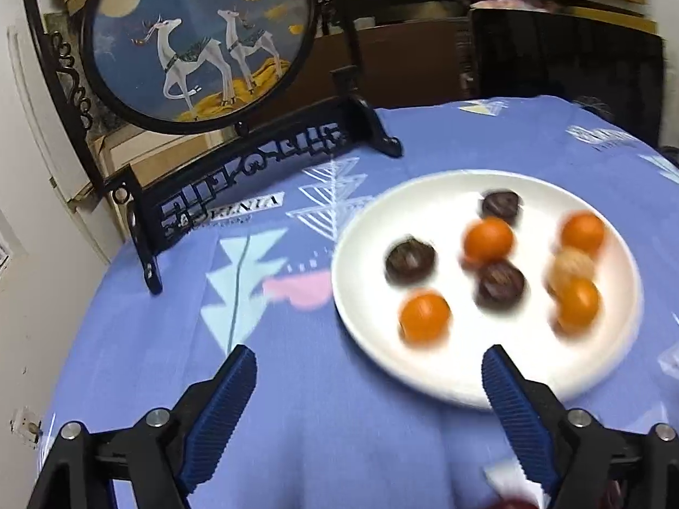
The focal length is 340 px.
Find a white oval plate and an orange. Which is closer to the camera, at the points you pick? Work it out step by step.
White oval plate: at (434, 207), depth ≈ 33.7 cm
Orange: at (425, 316), depth ≈ 21.5 cm
Compare the depths: 21.5 < 33.7
Answer: orange
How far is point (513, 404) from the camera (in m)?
0.086
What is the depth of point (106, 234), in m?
1.134
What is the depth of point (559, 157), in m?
0.395
